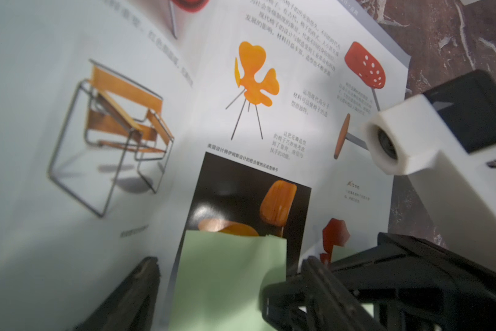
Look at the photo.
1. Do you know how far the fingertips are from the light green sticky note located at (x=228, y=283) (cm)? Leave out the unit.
2
